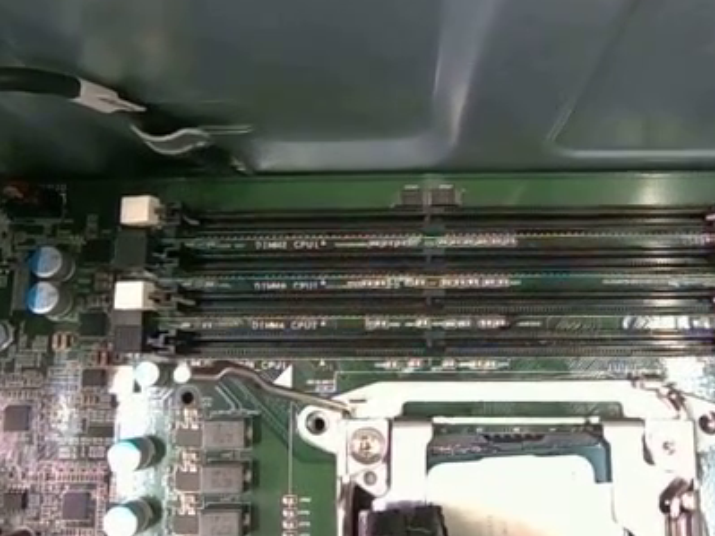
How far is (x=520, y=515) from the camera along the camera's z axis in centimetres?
16.3

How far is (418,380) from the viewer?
17.7 centimetres

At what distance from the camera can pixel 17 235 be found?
19.1 centimetres

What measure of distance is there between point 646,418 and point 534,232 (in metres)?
0.05

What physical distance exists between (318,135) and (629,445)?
0.11m

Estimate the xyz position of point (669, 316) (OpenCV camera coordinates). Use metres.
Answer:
(0.078, 0.012, 0.175)

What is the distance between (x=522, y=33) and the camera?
0.12 meters

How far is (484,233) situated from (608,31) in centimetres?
7.1

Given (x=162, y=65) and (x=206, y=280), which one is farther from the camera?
(x=206, y=280)

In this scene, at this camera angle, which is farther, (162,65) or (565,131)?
(565,131)

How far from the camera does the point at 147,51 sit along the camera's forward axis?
133mm

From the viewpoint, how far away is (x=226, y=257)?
0.18 m

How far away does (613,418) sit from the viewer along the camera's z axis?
0.17 meters

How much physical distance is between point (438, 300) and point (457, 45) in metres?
0.07

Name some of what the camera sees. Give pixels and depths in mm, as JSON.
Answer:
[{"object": "socket", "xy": [373, 445], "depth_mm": 171}, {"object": "cpu", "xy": [531, 518], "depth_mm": 163}]

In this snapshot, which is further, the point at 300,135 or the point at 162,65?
the point at 300,135

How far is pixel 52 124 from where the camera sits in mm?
157

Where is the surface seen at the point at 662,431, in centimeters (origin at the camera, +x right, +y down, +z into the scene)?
(7.3, 3.9, 16.7)
